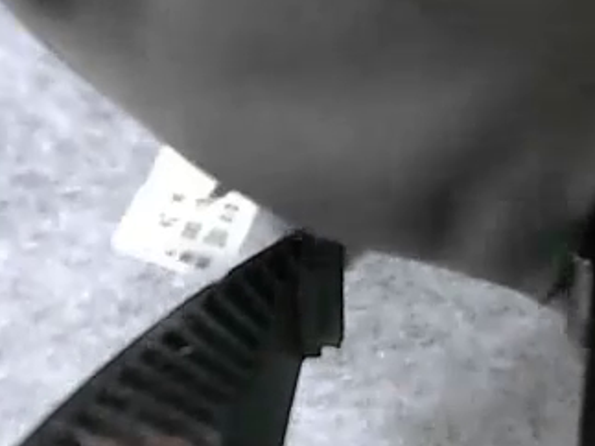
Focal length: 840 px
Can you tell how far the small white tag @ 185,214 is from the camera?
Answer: 118 mm
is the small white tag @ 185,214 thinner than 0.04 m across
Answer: yes
